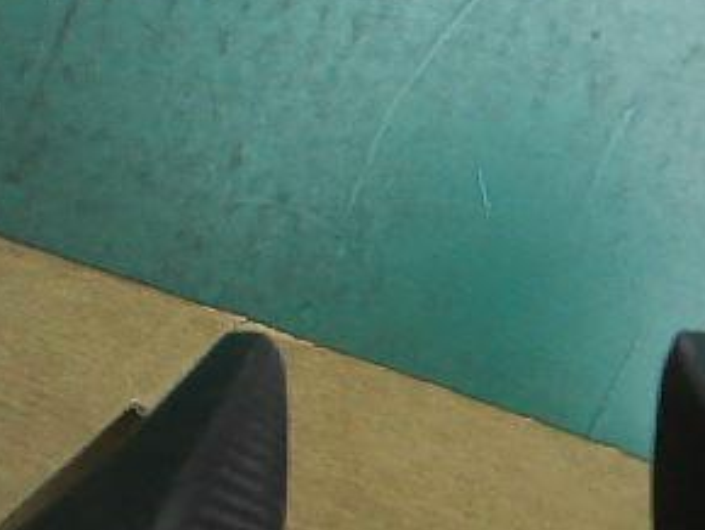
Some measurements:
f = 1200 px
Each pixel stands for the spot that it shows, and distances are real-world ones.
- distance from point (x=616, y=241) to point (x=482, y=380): 4.2 centimetres
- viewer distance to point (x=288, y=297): 27.0 centimetres
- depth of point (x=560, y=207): 26.0 centimetres
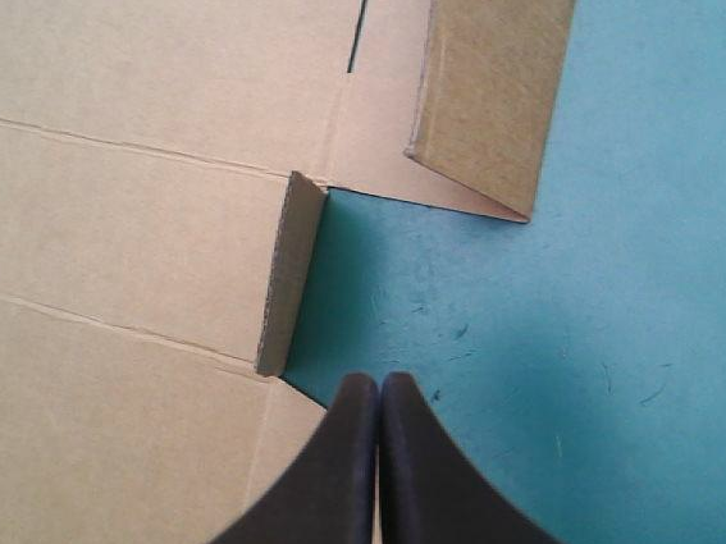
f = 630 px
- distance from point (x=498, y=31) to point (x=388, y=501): 22.2 centimetres
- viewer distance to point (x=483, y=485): 8.2 centimetres
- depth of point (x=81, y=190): 36.4 centimetres
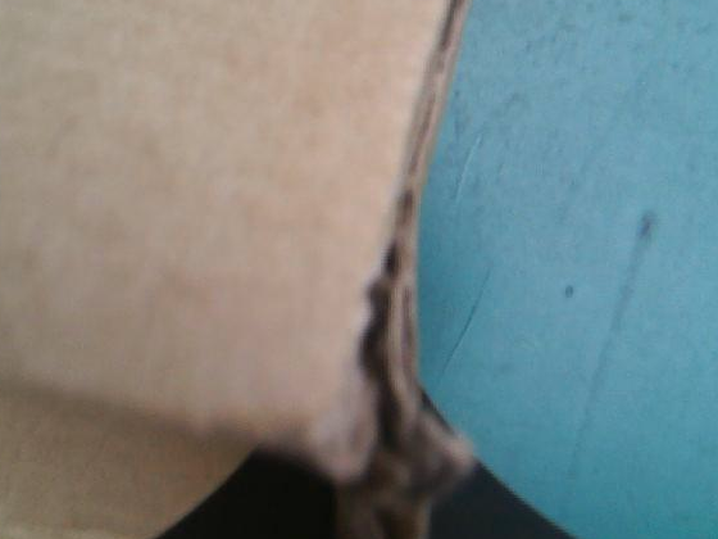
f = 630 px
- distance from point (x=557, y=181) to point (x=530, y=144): 1.7 centimetres
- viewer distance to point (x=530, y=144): 23.4 centimetres
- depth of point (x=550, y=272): 24.0 centimetres
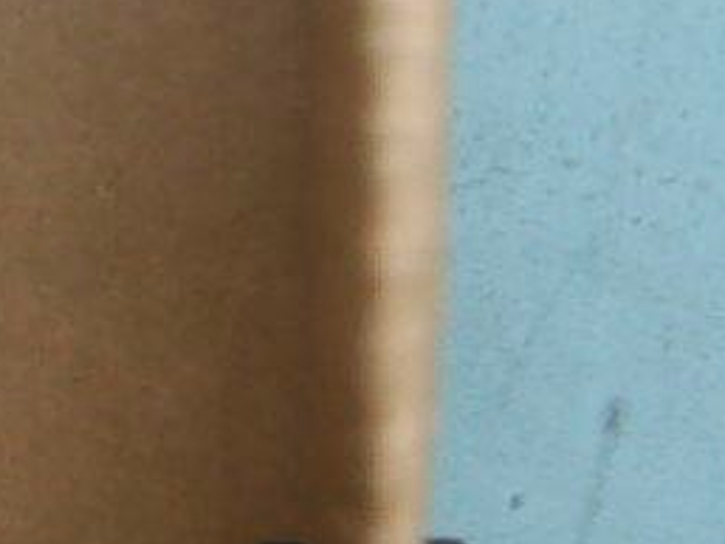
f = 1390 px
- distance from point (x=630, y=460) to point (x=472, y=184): 9.2 centimetres
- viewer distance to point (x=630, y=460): 39.6 centimetres
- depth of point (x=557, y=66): 42.2 centimetres
